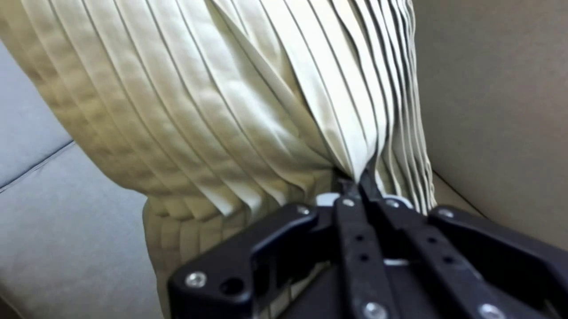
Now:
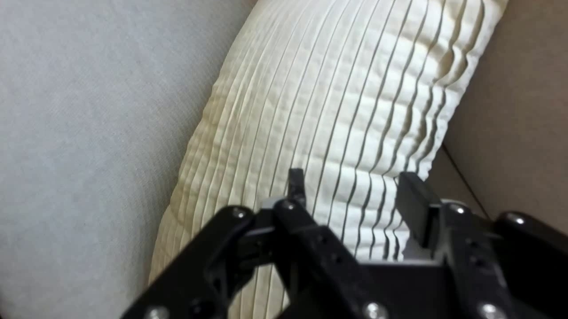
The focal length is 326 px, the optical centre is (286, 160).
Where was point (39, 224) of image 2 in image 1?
out of view
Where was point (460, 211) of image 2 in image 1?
on the gripper
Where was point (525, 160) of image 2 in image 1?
[507, 176]
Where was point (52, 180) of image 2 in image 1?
hidden
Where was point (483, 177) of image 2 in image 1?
[480, 195]
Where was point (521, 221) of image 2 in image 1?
on the gripper
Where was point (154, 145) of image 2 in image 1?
hidden
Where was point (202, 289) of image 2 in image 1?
on the gripper
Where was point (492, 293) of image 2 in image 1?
on the gripper
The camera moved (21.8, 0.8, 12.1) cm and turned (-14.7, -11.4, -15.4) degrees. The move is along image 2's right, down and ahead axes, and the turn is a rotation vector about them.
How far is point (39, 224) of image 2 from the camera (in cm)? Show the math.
Match in image 1: out of view, so can't triangulate
Estimated depth ~ 40.3 cm
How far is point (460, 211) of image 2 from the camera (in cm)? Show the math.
Match in image 1: it moves with the camera, so can't triangulate
Estimated depth ~ 12.3 cm
